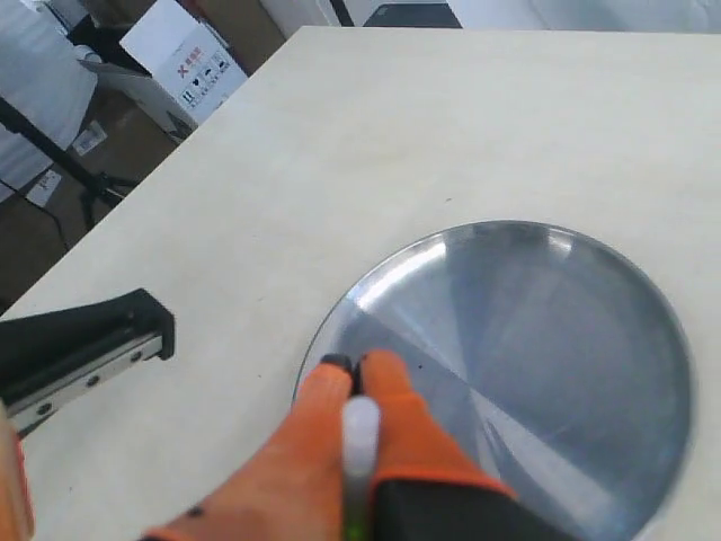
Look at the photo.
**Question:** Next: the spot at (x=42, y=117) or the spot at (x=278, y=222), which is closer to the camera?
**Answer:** The spot at (x=278, y=222)

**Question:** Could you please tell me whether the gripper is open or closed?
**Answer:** Closed, or nearly so

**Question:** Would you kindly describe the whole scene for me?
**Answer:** A round, shiny metal plate rests on a pale tabletop, with orange gripper fingers close together in front of it. A black piece with a metal strip reaches in from the left. Beyond the table's edge, a white box with printed symbols and some other items can be seen on a brown floor.

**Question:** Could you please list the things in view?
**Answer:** Metal plate, pale table, orange gripper fingers, black piece with metal strip, printed white box

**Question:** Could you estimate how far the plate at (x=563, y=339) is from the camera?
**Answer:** Around 35.0 cm

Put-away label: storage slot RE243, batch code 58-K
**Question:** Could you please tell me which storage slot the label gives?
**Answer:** RE243

